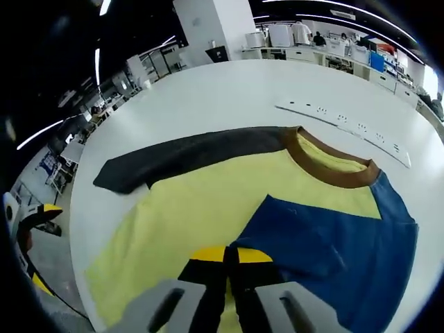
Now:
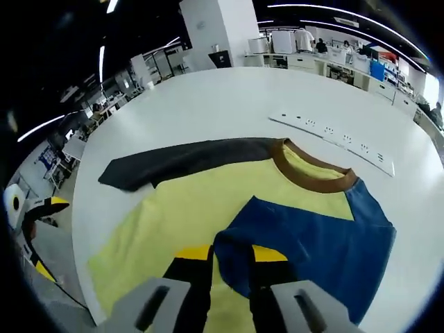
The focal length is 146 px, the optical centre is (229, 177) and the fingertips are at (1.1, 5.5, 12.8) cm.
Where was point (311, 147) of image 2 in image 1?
[325, 136]
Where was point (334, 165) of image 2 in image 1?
[354, 156]
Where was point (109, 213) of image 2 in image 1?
[104, 218]
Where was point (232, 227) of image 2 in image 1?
[248, 235]
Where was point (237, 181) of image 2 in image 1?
[247, 176]
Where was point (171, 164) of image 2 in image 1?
[167, 160]
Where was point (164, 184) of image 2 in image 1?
[160, 183]
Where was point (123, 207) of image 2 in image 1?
[117, 211]
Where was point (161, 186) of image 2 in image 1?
[157, 185]
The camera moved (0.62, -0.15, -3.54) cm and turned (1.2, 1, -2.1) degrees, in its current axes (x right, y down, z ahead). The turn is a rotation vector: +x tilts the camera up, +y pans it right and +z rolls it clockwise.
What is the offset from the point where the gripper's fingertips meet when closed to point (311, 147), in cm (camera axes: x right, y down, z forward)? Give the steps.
In image 1: (325, 136)
Lens distortion: too large to triangulate
Estimated depth ≈ 21.9 cm
Right of the camera ≈ 14.0 cm
Down from the camera ≈ -5.2 cm
From the fingertips = (right, down, depth) − fingertips = (14.0, -5.2, 21.9) − (1.1, 5.5, 12.8) = (12.9, -10.7, 9.1) cm
If I closed now, would that point be between the fingertips? no
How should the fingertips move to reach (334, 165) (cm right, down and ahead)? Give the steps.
In image 1: (354, 156)
Lens distortion: too large to triangulate
Estimated depth ≈ 18.4 cm
Right of the camera ≈ 16.4 cm
Down from the camera ≈ -1.9 cm
From the fingertips = (right, down, depth) − fingertips = (16.4, -1.9, 18.4) − (1.1, 5.5, 12.8) = (15.3, -7.4, 5.6) cm
If I closed now, would that point be between the fingertips? no
